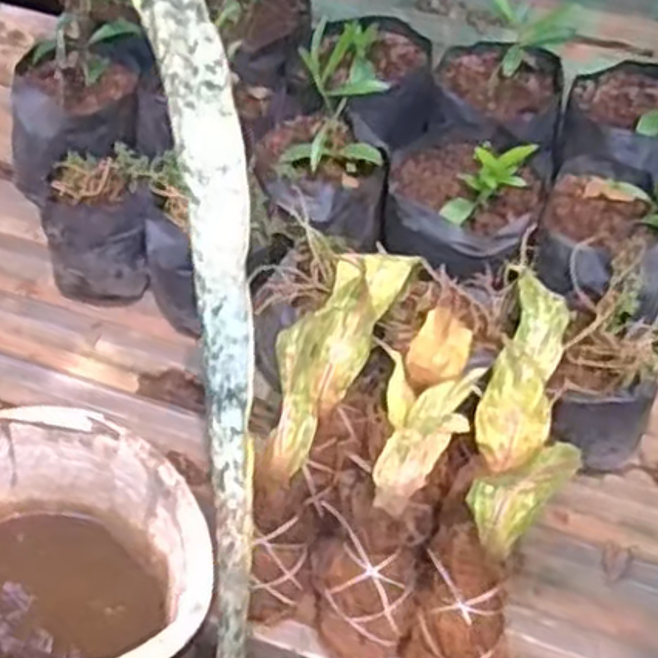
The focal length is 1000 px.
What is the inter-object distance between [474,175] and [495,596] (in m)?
0.423

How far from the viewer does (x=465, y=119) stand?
42.88 inches

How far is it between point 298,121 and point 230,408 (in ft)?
2.380

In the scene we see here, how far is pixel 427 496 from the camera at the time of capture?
0.874m

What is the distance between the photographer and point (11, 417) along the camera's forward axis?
786 mm

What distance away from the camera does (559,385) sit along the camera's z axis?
92.5 cm

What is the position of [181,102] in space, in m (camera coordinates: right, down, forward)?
(-0.065, -0.099, 0.434)

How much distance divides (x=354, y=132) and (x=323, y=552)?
1.480 feet

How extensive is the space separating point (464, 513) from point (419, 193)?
373mm

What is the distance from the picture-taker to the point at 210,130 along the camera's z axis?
0.439 m

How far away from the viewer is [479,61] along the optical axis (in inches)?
45.35

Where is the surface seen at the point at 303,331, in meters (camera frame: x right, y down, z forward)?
(-0.023, 0.002, 0.834)

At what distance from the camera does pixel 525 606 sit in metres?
0.894

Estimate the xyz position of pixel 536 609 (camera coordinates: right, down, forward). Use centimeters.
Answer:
(17.9, 24.6, 89.7)

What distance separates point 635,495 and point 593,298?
18.6 centimetres

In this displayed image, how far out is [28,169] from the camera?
3.650 ft

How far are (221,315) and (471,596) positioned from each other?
45.2 centimetres

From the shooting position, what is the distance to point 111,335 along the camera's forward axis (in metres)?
1.045
